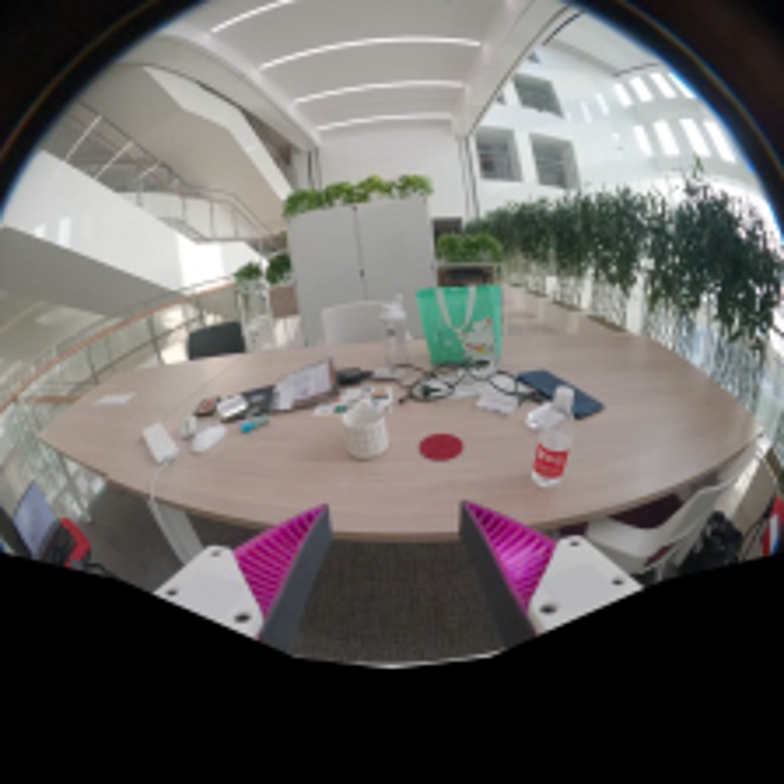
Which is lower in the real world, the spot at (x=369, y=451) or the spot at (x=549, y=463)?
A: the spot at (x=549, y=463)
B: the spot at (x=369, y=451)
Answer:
B
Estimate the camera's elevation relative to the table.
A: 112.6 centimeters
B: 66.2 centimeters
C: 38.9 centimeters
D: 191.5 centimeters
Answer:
C
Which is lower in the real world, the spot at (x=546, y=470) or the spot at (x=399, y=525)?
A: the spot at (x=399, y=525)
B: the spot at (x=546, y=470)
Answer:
A
